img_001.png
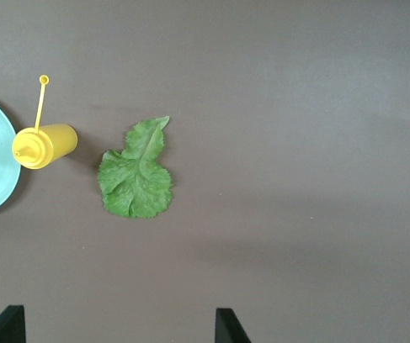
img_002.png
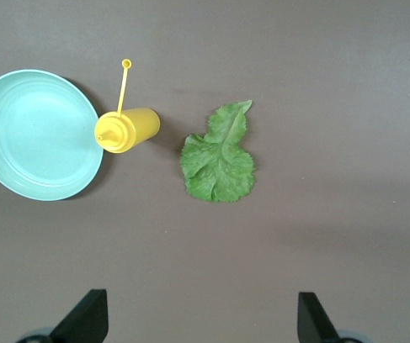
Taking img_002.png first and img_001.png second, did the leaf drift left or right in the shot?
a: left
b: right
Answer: a
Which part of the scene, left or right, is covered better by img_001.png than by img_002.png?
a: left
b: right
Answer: b
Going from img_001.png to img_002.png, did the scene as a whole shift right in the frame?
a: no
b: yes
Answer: b
